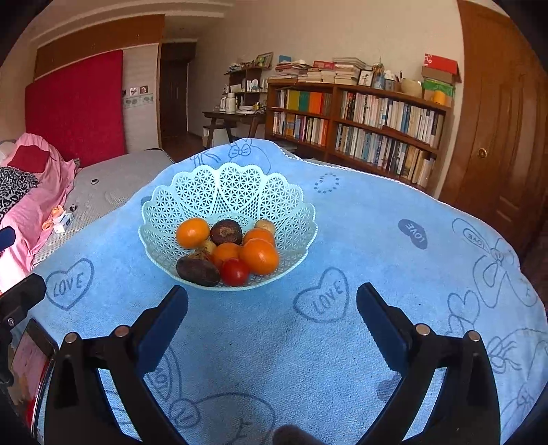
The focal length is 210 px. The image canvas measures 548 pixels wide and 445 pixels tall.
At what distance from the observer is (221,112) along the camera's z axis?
88.72 inches

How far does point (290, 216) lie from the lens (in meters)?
0.29

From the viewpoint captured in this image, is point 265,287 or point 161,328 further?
point 265,287

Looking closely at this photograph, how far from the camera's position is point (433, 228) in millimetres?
336

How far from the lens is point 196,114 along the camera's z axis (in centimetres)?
415.0

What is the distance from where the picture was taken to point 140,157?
1.78 m

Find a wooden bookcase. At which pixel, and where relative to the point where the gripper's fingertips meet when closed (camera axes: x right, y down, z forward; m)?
(370,126), offset (0.652, -0.697, 1.051)

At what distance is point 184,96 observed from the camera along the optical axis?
4487 millimetres

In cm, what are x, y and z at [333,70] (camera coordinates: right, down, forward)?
(43.9, -112.3, 116.7)

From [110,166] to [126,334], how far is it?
2.29m

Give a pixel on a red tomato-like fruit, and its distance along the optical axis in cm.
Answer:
(235, 271), 19.5 cm

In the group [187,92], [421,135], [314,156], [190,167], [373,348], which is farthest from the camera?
[187,92]

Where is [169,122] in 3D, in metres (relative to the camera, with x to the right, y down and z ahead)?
(-2.622, -2.663, 4.477)

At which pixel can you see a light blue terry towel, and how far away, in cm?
[360, 219], 34.5 cm

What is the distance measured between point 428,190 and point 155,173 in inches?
74.63

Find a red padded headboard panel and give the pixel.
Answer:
(75, 102)

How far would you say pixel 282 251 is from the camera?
263mm

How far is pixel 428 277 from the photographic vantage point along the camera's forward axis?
0.24m

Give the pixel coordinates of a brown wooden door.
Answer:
(496, 130)

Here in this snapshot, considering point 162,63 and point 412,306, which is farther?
point 162,63

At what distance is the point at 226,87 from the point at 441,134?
8.885 ft

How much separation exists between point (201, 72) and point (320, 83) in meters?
3.71
